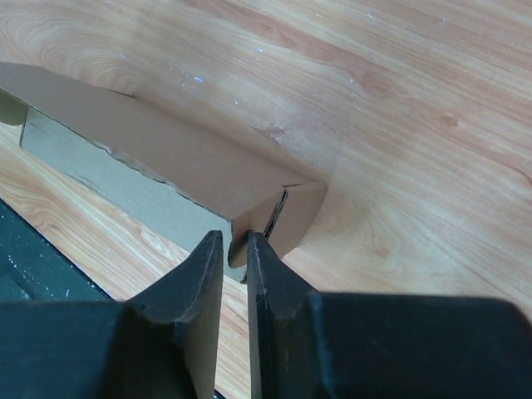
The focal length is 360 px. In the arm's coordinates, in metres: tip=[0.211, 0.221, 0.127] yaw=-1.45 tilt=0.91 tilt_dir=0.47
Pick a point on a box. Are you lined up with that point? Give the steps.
Box: pixel (189, 183)
Going straight down, the gripper lands at: (292, 216)
Error right in the image: about -0.019 m
Error up in the image: about 0.023 m
Image right, in the arm's axes = (cos(yaw), sin(yaw)) = (cos(-1.45), sin(-1.45)) = (0.121, -0.993)
Image up, in the arm's axes = (-sin(yaw), cos(yaw)) = (0.993, 0.121)
Move = error right * image right + error up * image up = -0.019 * (0.121, -0.993) + 0.023 * (0.993, 0.121) = (0.021, 0.022) m
Target = tip + move = (0.211, 0.221) + (0.021, 0.022) = (0.232, 0.243) m
Length of the move = sqrt(0.021^2 + 0.022^2) = 0.030 m
Lined up (within 0.02 m)? 0.030 >= 0.02, so no
